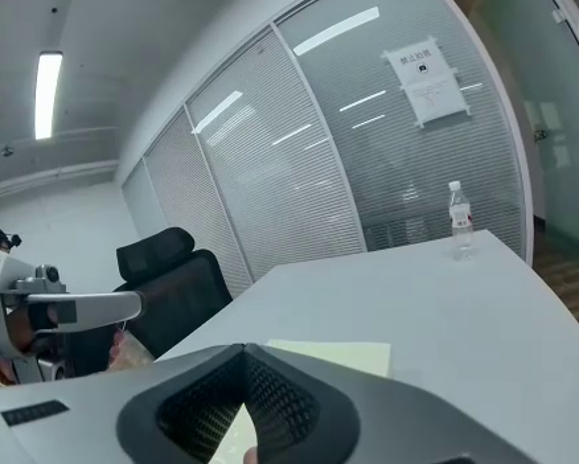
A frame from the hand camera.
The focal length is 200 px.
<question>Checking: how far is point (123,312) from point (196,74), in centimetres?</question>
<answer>It comes to 217.8 cm.</answer>
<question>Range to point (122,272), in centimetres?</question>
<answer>It's 54.7 cm away.</answer>
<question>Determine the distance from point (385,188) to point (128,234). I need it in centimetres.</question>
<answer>Roughly 357.8 cm in a straight line.</answer>
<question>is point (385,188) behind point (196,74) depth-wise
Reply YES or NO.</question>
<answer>NO</answer>
